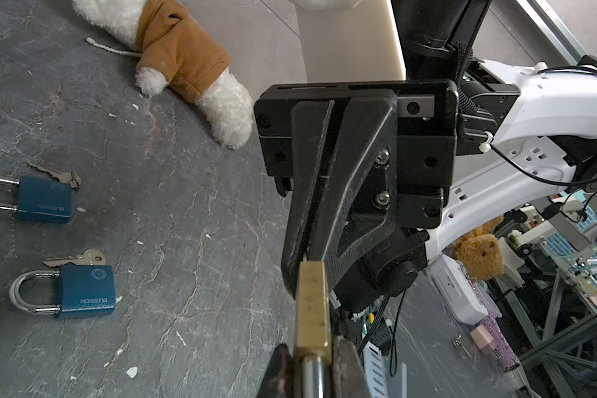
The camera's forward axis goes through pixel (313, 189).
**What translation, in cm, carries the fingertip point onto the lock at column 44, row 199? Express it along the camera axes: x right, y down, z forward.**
(-21.9, -3.3, 17.8)

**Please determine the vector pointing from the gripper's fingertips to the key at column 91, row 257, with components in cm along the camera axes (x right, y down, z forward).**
(-18.6, 1.3, 18.6)

